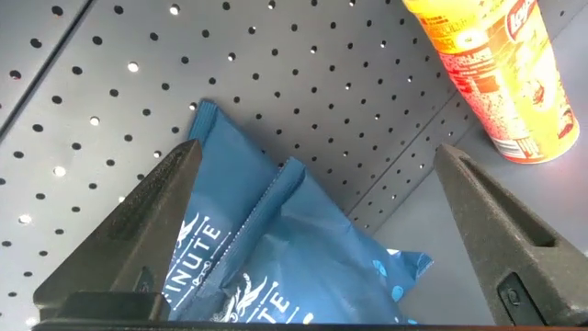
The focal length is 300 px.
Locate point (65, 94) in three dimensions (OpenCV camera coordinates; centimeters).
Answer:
(-16.9, -5.6, 21.8)

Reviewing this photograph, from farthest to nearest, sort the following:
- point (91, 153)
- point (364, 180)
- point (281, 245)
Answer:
point (364, 180)
point (91, 153)
point (281, 245)

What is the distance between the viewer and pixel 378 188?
0.36 metres

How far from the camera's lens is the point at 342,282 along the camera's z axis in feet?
0.63

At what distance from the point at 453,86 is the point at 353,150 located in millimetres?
135

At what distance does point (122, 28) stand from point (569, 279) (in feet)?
0.88

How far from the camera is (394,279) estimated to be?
0.973ft

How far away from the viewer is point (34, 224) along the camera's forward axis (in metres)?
0.25

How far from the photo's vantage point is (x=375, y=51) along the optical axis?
0.928 feet

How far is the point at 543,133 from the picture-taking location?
10.29 inches

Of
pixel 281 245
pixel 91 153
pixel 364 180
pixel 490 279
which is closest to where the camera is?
pixel 490 279

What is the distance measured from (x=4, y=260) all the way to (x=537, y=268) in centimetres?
36.2

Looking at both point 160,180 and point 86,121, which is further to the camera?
point 86,121

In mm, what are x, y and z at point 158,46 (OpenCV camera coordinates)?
(-103, -93, 224)

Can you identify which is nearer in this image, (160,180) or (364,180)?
(160,180)

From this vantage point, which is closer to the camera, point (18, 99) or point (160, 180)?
point (160, 180)

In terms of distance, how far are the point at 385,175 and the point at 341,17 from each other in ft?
0.59

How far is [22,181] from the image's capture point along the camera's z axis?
0.23 meters

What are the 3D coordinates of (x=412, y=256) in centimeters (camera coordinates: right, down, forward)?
(13.2, 9.6, 32.8)

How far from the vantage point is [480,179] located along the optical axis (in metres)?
0.10

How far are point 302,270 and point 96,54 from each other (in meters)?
0.21

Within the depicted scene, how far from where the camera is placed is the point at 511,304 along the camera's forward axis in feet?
0.26

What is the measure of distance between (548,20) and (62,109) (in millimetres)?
494
